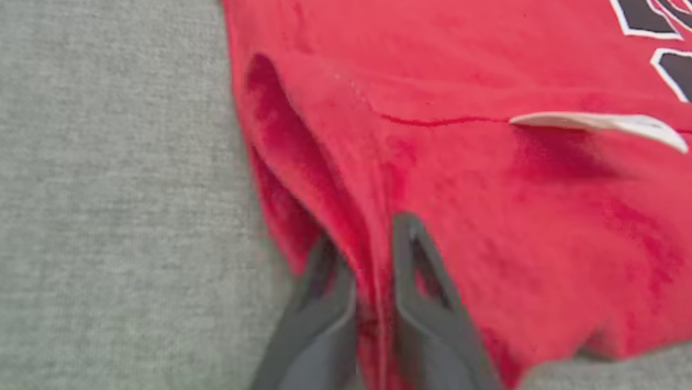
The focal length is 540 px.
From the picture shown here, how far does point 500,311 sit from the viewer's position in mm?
101

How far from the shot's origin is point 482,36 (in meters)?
0.167

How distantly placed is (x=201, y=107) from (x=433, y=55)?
0.219 ft

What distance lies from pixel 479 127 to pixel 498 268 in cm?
4.1

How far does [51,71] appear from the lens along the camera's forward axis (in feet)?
0.412

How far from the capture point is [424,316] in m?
0.076

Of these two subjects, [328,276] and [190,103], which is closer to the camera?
[328,276]

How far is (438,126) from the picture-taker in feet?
0.427

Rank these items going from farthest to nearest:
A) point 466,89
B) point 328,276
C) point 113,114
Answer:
point 466,89 > point 113,114 > point 328,276

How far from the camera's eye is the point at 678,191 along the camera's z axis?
127mm

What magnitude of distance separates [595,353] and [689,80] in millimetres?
115

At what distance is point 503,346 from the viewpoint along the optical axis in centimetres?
9.7

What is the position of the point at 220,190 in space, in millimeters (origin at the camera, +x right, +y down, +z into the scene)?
(-26, -1, 114)

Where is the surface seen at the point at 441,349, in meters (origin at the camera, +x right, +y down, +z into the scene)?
(0.013, 0.021, 0.071)

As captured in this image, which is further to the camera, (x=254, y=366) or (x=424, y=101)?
(x=424, y=101)

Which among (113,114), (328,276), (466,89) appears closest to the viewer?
(328,276)

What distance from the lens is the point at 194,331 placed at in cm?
9.6

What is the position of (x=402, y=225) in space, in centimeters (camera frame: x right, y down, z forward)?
(1.0, 0.6, 9.5)

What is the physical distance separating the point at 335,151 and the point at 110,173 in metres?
0.046

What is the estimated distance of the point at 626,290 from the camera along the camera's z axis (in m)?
0.110

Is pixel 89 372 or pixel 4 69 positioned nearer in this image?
pixel 89 372
